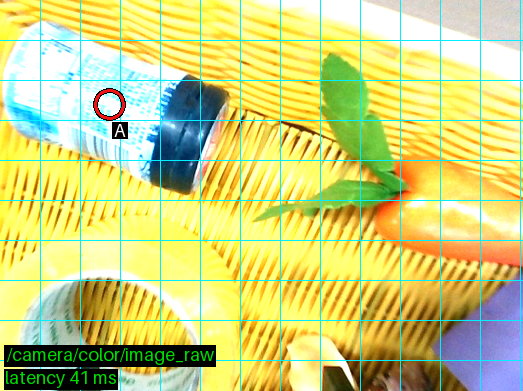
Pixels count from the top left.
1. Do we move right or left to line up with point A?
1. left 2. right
1
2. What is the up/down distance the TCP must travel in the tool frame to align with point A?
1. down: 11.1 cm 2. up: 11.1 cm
2
